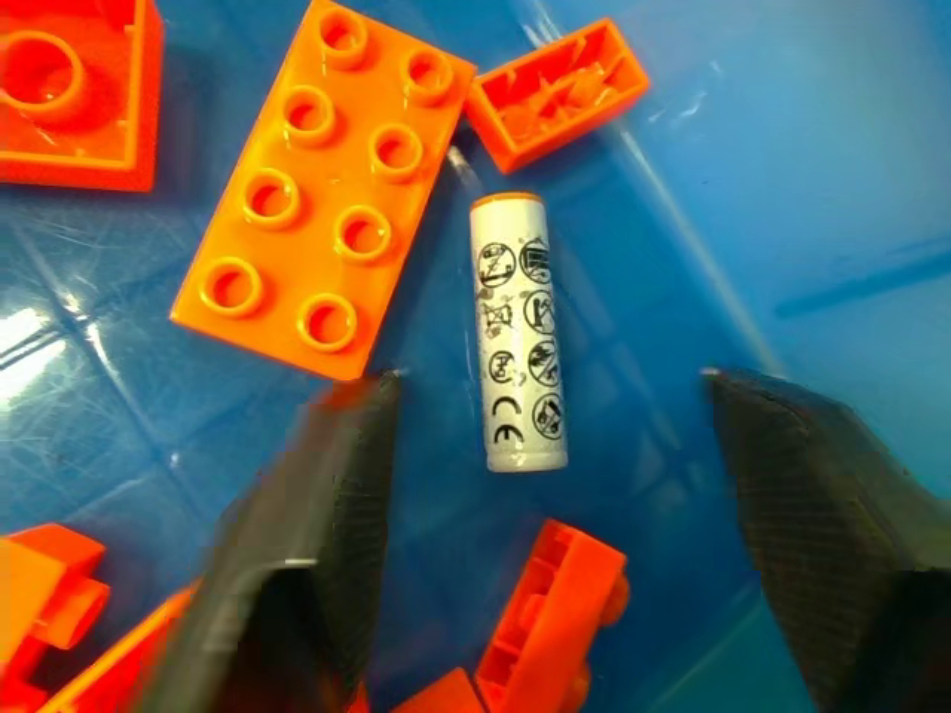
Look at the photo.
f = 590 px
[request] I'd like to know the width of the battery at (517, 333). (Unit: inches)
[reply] Best guess: 0.5in.
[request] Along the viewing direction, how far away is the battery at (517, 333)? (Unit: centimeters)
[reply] The camera is 10.3cm from the battery at (517, 333).
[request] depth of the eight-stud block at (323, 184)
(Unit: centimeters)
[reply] Depth: 9.3cm.
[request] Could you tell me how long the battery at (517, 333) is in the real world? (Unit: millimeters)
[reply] That's around 49mm.
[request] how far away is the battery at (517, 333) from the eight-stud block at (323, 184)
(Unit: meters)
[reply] ~0.041m
